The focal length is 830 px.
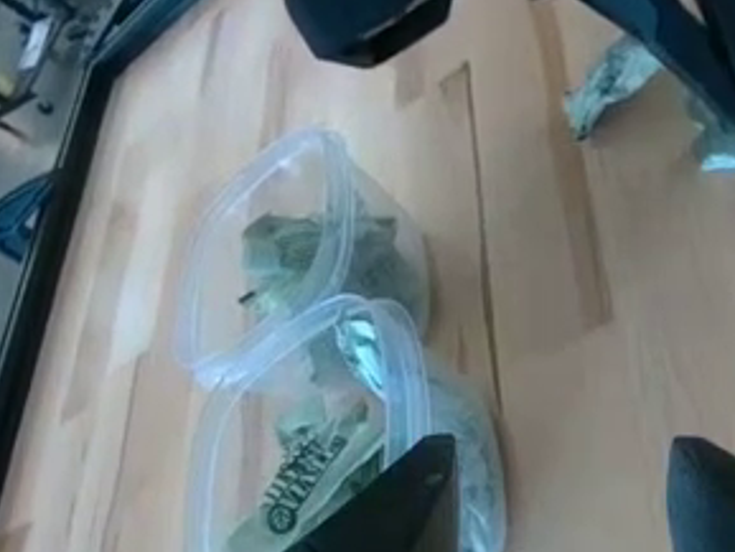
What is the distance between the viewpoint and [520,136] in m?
0.304

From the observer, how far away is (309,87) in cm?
45.1

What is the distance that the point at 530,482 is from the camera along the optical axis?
0.756 feet

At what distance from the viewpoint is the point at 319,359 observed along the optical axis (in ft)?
0.828

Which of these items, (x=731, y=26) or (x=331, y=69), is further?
(x=331, y=69)

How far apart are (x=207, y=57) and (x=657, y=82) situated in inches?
15.17

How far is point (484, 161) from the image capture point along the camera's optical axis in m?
0.313

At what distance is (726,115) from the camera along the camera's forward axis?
0.218 metres

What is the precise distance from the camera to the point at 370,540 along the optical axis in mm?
74

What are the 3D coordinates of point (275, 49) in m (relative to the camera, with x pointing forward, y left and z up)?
(0.505, 0.051, 0.132)

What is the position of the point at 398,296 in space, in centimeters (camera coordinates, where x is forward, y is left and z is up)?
(28.9, -1.2, -0.7)

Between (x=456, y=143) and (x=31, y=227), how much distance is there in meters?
0.419

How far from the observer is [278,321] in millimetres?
258

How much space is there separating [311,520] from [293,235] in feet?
0.309

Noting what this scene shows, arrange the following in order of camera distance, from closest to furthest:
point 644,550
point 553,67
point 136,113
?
1. point 644,550
2. point 553,67
3. point 136,113

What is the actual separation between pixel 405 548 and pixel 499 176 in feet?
0.798

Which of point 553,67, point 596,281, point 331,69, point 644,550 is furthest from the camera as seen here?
point 331,69

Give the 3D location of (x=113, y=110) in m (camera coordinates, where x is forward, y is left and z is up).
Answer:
(0.675, 0.191, 0.126)

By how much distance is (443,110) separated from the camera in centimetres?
34.9

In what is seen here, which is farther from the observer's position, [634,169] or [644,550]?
[634,169]

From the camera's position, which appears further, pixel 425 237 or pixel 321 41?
pixel 425 237

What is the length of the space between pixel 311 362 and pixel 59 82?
434.4 centimetres

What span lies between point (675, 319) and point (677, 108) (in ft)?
0.246
